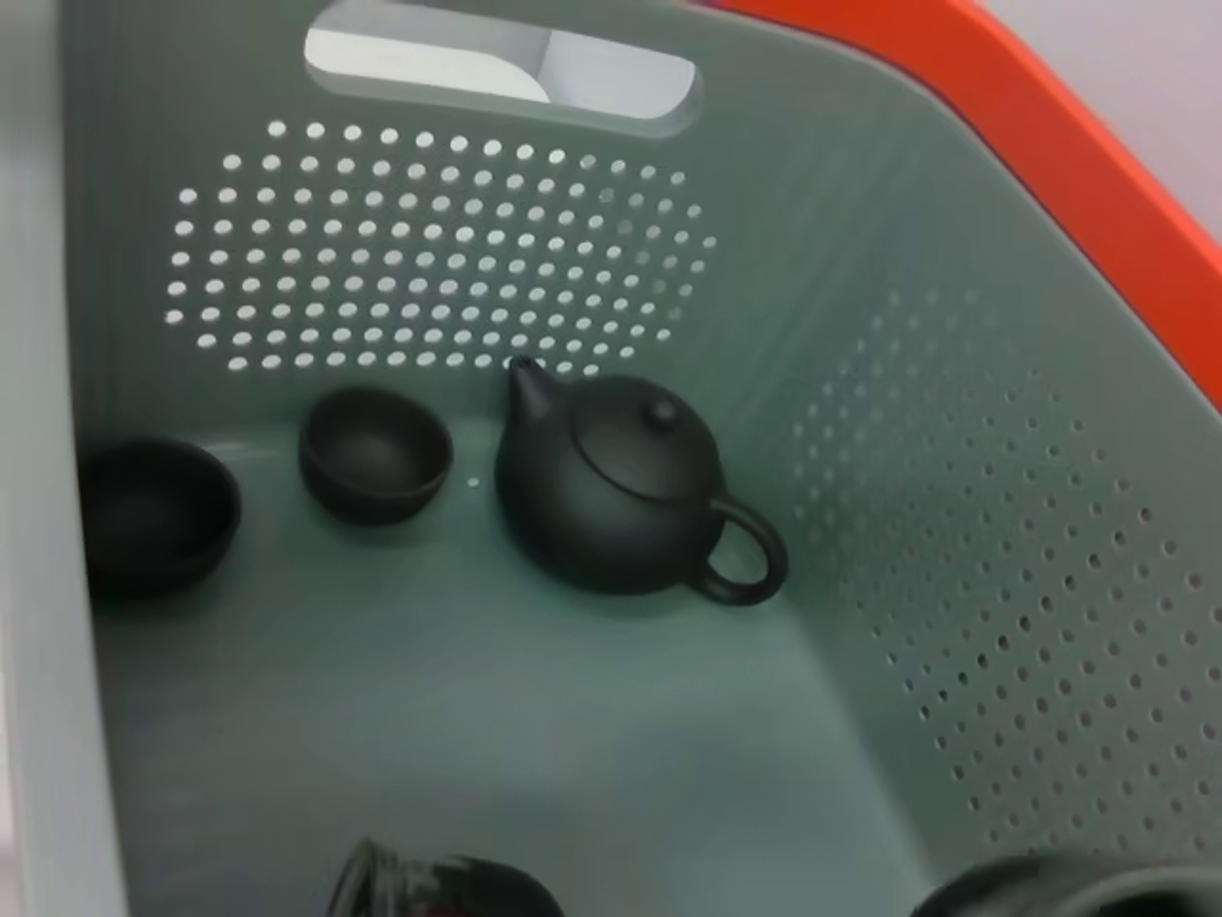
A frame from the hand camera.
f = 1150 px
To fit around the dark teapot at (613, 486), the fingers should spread 8.2 cm.
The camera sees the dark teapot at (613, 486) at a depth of 37.0 cm.
